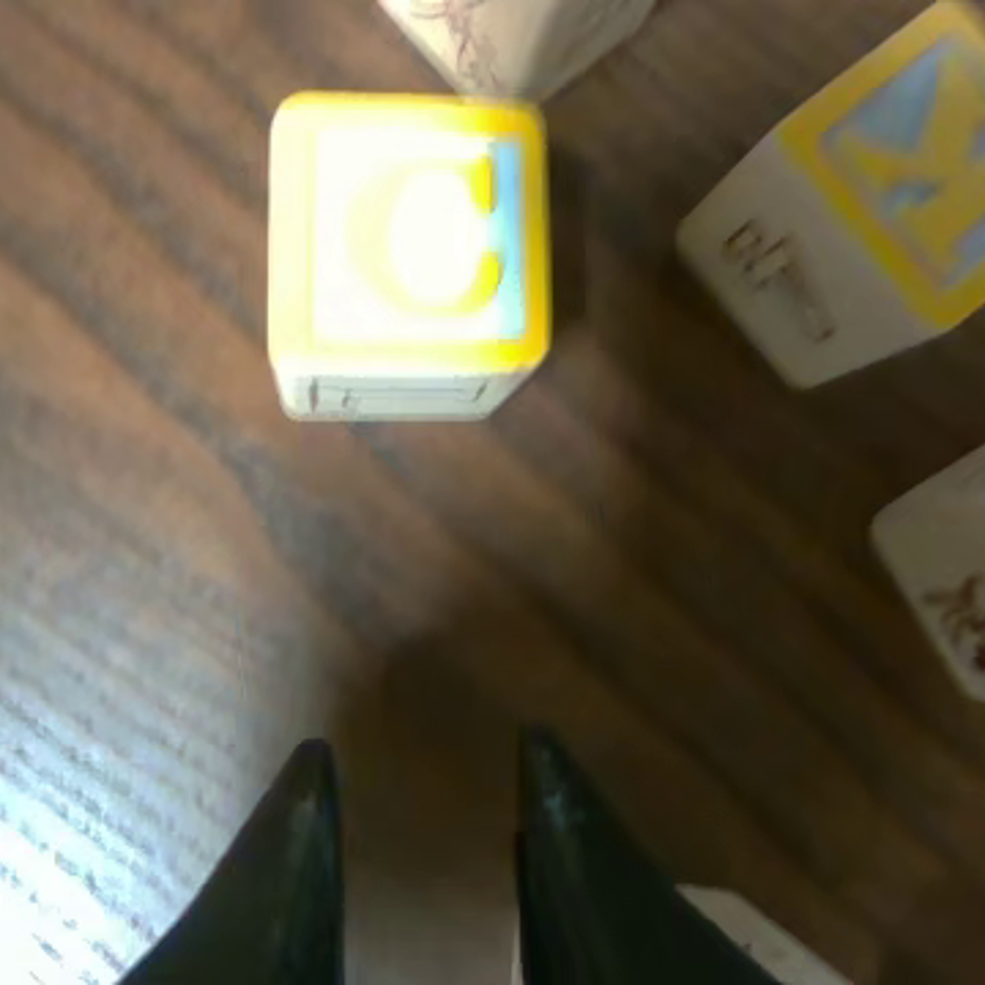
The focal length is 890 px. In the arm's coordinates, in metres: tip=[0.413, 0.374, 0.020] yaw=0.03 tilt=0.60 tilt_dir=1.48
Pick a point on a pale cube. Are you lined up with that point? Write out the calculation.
Pale cube: at (931, 173)
Spot straight below the gripper: (386, 781)
Offset right in the image ~ 0.059 m
Offset up in the image ~ 0.070 m
Image right, in the arm's axes = (cos(yaw), sin(yaw)) = (cos(0.03), sin(0.03)) = (1.000, 0.030)
Image up, in the arm's axes = (-sin(yaw), cos(yaw)) = (-0.030, 1.000)
Move = offset right * image right + offset up * image up = 0.059 * (1.000, 0.030) + 0.070 * (-0.030, 1.000) = (0.057, 0.072) m
Target = tip + move = (0.413, 0.374) + (0.057, 0.072) = (0.470, 0.446) m
Length of the move = sqrt(0.057**2 + 0.072**2) = 0.092 m
Lined up (within 0.02 m)? 0.092 >= 0.02, so no
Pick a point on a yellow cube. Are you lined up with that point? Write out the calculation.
Yellow cube: at (406, 173)
Spot straight below the gripper: (386, 781)
Offset right in the image ~ 0.000 m
Offset up in the image ~ 0.067 m
Image right, in the arm's axes = (cos(yaw), sin(yaw)) = (cos(0.03), sin(0.03)) = (1.000, 0.030)
Image up, in the arm's axes = (-sin(yaw), cos(yaw)) = (-0.030, 1.000)
Move = offset right * image right + offset up * image up = 0.000 * (1.000, 0.030) + 0.067 * (-0.030, 1.000) = (-0.002, 0.067) m
Target = tip + move = (0.413, 0.374) + (-0.002, 0.067) = (0.411, 0.441) m
Length of the move = sqrt((-0.002)**2 + 0.067**2) = 0.067 m
Lined up (within 0.02 m)? 0.067 >= 0.02, so no
